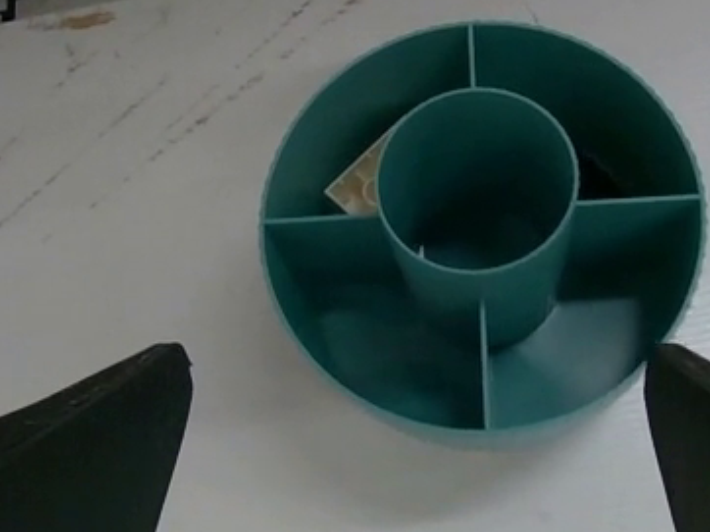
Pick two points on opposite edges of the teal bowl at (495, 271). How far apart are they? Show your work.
Actual size ≈ 16.2 cm
Opposite edges: (355, 395), (608, 58)
Size in the image = sqrt((608 - 355)^2 + (395 - 58)^2) = 421 px
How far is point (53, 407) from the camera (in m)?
0.11
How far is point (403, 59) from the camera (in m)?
0.29
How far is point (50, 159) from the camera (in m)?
0.39
